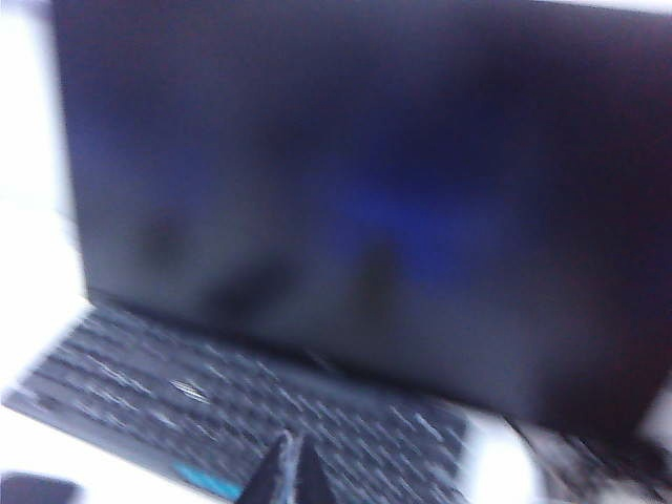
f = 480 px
the surface at column 126, row 435 vs the surface at column 396, row 36 nearer: surface at column 396, row 36
camera range to the surface at column 424, row 341 (inches): 15.7
the surface at column 328, row 464 observed depth (inches): 16.2
the surface at column 508, row 171 depth (inches): 12.1
